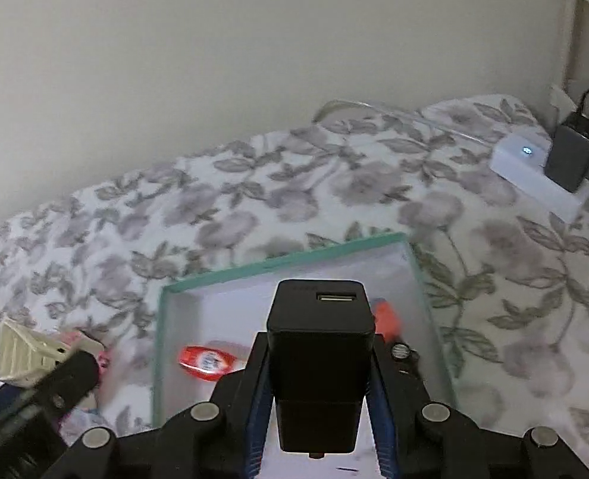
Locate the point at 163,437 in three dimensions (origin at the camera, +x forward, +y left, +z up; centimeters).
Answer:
(6.8, 2.9, -4.3)

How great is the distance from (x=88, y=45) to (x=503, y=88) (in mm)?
608

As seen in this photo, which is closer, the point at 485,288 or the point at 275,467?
the point at 275,467

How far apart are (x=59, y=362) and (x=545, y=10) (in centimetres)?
63.8

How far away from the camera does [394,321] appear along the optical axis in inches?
10.59

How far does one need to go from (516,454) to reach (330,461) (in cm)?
20.9

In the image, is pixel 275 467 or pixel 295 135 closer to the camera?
pixel 275 467

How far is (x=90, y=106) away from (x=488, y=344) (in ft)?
1.929

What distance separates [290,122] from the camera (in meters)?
0.513

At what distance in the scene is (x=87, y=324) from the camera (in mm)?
372

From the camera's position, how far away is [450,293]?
29.4 cm

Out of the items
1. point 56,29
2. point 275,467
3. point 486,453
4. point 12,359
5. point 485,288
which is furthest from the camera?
point 56,29

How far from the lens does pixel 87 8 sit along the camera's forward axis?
35.7cm

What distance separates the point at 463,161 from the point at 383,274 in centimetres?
17.5

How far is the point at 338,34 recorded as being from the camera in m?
0.415

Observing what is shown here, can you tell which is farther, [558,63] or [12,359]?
[558,63]

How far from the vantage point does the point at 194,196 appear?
1.465 ft

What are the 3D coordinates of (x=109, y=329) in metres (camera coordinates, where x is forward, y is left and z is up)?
(0.360, 0.206, -0.098)

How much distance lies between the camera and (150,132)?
51.1 cm

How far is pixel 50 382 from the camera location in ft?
0.383

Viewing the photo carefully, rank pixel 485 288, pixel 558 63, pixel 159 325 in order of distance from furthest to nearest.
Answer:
pixel 558 63 → pixel 159 325 → pixel 485 288

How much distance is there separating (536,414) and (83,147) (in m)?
0.679

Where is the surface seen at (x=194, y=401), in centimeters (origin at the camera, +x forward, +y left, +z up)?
(28.8, 8.8, -14.0)
